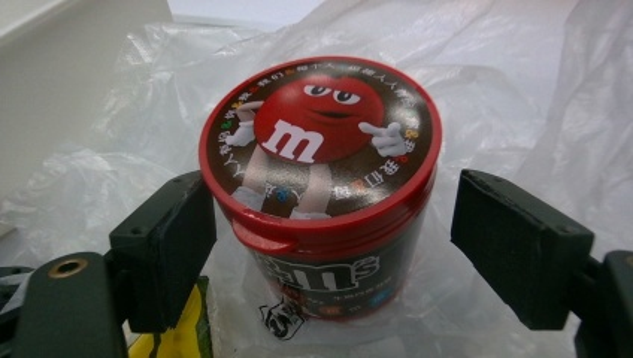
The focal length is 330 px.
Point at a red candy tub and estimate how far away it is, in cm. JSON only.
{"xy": [321, 139], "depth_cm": 8.3}
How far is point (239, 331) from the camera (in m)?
0.12
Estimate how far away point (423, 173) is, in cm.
7.5
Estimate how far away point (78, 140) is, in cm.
17.5
